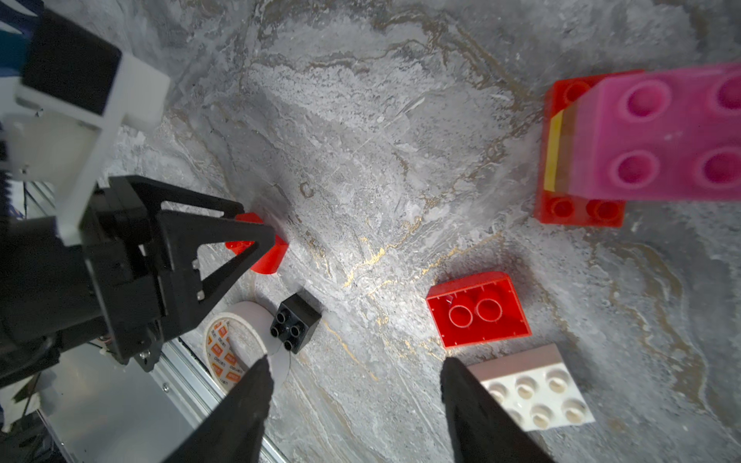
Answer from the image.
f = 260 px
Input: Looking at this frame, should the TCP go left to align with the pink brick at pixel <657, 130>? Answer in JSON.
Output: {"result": false}
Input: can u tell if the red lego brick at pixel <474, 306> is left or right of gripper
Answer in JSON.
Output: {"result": "right"}
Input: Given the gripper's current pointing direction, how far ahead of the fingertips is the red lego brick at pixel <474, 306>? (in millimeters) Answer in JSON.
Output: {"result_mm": 54}
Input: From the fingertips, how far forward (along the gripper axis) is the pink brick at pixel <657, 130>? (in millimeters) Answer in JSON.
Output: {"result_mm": 9}
